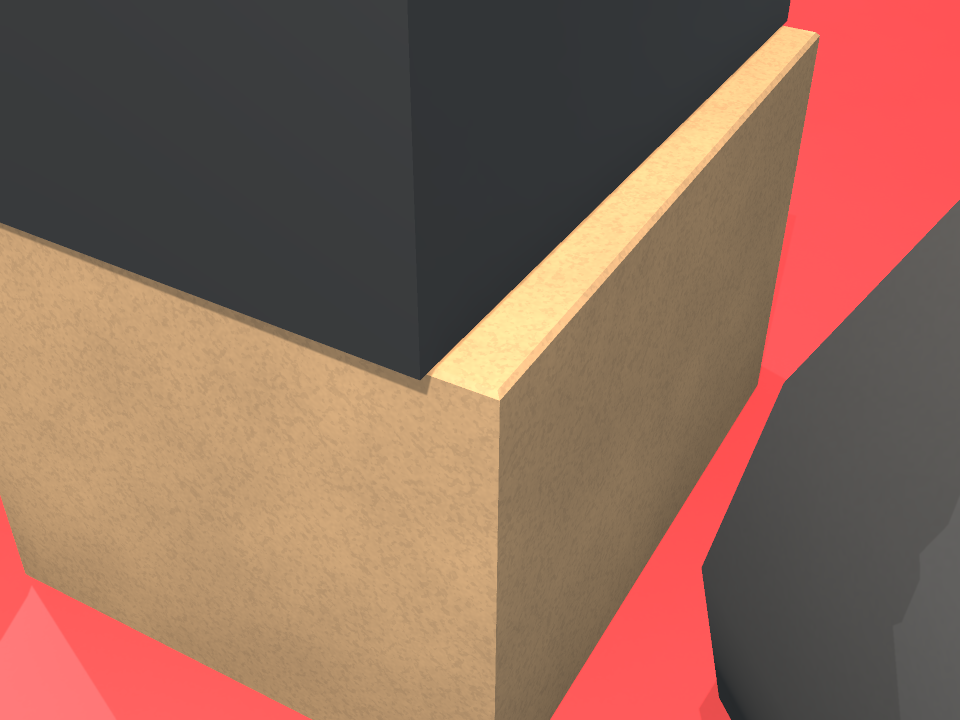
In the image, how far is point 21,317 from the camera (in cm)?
19.8

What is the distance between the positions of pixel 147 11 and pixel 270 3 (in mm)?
19

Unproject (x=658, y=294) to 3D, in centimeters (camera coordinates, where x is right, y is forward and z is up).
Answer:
(2.9, 20.0, 1.1)

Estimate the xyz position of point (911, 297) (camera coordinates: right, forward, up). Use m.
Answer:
(0.037, 0.104, 0.005)

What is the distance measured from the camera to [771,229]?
0.260 m

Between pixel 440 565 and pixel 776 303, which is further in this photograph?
pixel 776 303

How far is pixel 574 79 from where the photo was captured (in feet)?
0.542

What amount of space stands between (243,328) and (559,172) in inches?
1.94

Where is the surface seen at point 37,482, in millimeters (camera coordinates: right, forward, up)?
(-82, 225, -23)

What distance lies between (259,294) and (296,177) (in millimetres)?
21

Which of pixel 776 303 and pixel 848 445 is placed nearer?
pixel 848 445

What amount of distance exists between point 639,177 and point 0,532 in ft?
0.515

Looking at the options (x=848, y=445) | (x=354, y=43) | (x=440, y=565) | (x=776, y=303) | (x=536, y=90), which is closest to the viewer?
(x=848, y=445)

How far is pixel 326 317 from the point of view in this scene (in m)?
0.156

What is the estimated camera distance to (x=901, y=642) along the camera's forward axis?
0.096 meters

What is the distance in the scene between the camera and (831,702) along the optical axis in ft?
0.340

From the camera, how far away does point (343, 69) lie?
13.3 centimetres

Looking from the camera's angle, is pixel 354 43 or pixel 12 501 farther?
pixel 12 501

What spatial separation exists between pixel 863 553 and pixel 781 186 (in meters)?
0.167

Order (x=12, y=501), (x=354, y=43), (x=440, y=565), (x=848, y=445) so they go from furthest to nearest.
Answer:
(x=12, y=501), (x=440, y=565), (x=354, y=43), (x=848, y=445)

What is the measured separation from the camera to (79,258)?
0.181 meters

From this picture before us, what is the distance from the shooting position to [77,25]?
0.496 ft

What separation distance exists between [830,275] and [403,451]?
20.7cm
